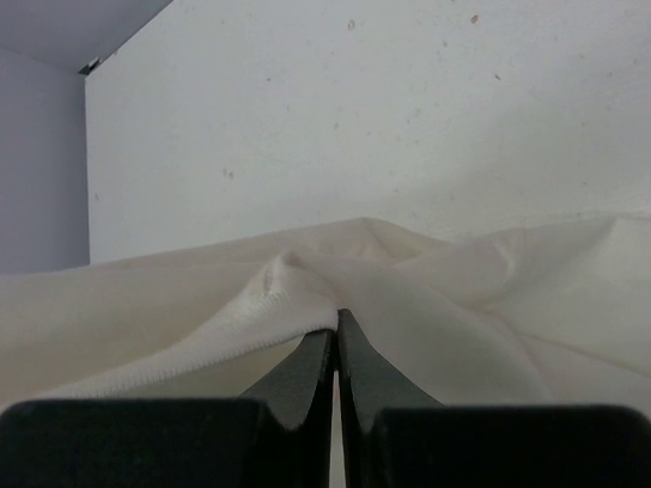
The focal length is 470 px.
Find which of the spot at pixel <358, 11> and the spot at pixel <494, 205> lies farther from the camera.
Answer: The spot at pixel <358, 11>
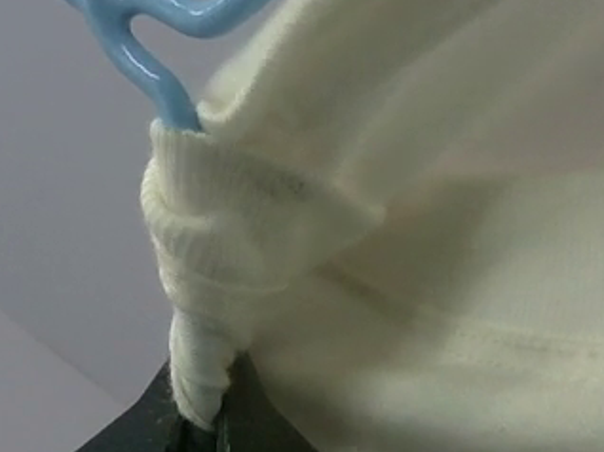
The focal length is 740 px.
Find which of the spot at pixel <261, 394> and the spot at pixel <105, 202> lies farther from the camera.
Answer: The spot at pixel <105, 202>
